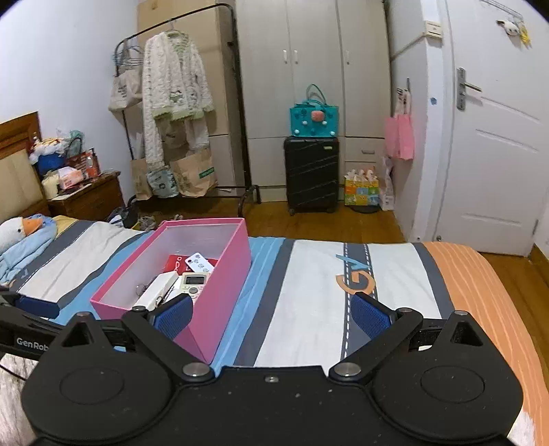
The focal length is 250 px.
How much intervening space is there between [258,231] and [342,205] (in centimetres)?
69.9

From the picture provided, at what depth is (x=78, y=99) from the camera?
1.158m

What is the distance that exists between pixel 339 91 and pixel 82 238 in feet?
5.625

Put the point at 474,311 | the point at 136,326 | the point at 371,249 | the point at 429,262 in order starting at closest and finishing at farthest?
the point at 136,326 → the point at 474,311 → the point at 429,262 → the point at 371,249

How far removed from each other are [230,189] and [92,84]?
4.619 feet

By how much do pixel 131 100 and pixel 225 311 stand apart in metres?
1.798

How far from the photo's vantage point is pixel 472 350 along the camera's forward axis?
0.053 metres

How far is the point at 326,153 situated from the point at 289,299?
131.5cm

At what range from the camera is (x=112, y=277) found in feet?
1.308

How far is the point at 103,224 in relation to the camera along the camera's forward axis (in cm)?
85.4

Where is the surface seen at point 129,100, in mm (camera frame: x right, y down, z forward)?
(-1023, -1021, 1439)

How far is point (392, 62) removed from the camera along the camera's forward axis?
1.314 m

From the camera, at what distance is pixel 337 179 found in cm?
164.0

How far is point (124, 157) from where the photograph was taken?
1.701 m

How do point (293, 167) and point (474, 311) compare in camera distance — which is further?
point (293, 167)

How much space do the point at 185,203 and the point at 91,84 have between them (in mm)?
1283

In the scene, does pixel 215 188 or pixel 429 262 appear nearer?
pixel 429 262

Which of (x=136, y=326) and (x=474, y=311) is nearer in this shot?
(x=136, y=326)

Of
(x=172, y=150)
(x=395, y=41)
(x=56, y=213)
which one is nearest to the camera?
(x=56, y=213)

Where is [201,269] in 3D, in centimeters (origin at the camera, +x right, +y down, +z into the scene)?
(-14.9, 6.2, 53.5)

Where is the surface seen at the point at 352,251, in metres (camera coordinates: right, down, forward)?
(0.192, 0.025, 0.579)

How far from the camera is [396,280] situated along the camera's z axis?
464 mm

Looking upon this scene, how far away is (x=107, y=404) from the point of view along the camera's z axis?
39mm
